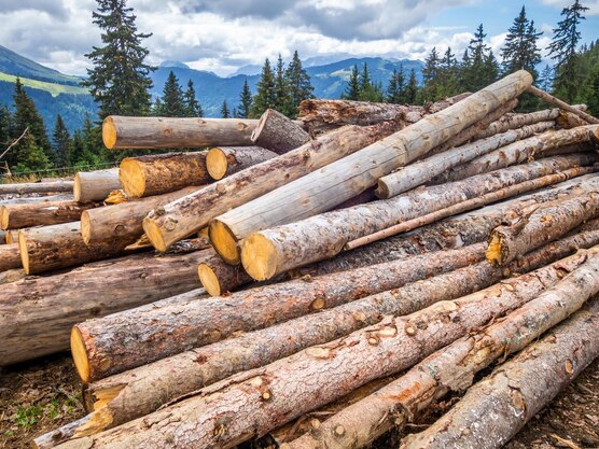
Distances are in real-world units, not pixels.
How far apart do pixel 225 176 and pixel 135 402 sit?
379 centimetres

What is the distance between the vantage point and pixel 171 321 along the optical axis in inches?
131

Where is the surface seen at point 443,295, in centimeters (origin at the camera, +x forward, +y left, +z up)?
(398, -148, -73)

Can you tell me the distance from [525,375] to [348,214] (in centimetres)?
234

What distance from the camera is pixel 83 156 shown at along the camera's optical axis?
113 ft

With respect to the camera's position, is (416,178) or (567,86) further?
(567,86)

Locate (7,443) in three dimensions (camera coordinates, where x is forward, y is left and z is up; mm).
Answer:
(3324, 2487, -1859)

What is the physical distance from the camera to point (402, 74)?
6324 cm

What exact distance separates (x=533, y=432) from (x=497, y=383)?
21.3 inches

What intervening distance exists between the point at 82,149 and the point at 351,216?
37320mm

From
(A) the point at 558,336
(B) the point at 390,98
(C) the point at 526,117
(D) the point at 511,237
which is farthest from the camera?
(B) the point at 390,98

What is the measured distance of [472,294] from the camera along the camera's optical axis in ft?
12.6

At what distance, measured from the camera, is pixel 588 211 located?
207 inches

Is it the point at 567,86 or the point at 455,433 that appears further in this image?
the point at 567,86

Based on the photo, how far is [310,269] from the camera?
14.1 feet

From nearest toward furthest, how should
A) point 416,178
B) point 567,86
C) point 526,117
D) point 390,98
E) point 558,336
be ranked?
point 558,336 → point 416,178 → point 526,117 → point 567,86 → point 390,98

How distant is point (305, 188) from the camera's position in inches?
186

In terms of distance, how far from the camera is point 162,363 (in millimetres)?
2960

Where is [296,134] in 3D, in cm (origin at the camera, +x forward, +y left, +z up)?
(664, 5, 155)

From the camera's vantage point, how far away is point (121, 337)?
3090 millimetres

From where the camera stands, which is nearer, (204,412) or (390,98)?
(204,412)

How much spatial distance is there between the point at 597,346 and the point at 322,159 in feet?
12.9

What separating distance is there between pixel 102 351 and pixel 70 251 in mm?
2515
